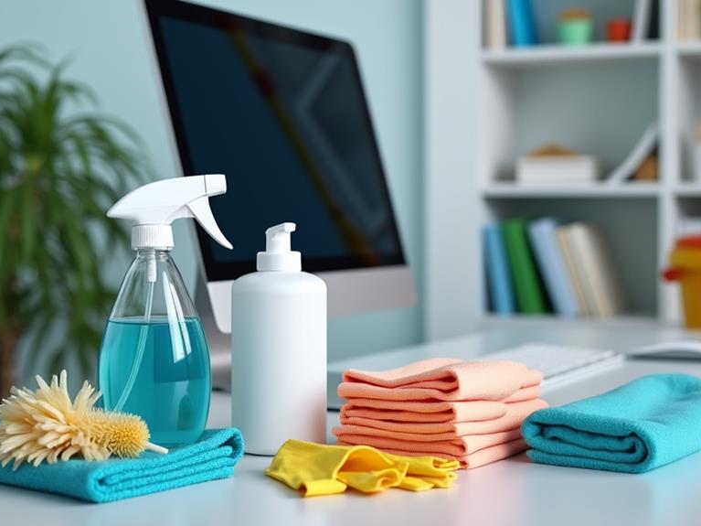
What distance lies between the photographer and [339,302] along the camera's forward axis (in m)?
1.44

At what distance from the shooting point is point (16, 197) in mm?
2554

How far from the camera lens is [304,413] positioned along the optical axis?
867mm

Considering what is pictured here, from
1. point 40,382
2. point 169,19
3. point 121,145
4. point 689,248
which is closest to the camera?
point 40,382

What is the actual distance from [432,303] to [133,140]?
1.11 meters

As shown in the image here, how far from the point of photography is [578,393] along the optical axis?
1194 millimetres

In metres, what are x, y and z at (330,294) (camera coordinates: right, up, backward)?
(-0.03, -0.04, -1.43)

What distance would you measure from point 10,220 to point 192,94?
145 centimetres

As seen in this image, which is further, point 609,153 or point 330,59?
point 609,153

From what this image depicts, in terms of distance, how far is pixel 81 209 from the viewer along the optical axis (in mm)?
2746

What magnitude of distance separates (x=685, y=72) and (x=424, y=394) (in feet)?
8.58

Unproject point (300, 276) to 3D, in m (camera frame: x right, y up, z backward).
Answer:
(-0.04, -0.01, -0.85)

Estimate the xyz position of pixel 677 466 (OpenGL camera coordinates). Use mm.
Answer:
(260, -161, -870)

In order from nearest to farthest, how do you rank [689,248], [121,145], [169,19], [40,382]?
1. [40,382]
2. [169,19]
3. [689,248]
4. [121,145]

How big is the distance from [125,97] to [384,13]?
896mm

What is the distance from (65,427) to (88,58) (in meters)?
2.48

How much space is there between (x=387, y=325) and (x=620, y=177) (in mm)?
864

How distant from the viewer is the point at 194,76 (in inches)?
50.7

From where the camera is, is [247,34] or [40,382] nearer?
[40,382]

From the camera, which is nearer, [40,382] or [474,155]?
[40,382]

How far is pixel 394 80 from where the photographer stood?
3490 millimetres

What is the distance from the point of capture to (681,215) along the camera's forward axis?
126 inches

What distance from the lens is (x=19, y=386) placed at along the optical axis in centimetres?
275
